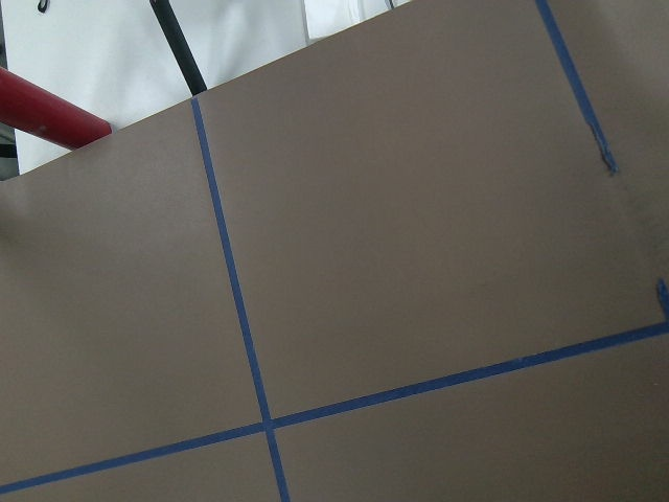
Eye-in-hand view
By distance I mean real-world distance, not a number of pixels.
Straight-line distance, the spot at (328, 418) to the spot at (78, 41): 73 centimeters.
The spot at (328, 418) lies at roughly 51 centimeters from the camera.
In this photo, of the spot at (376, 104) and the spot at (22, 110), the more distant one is the spot at (22, 110).
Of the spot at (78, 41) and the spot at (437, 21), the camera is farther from the spot at (78, 41).
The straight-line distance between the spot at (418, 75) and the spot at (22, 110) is 50 centimeters.
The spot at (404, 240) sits 50 centimeters from the camera.
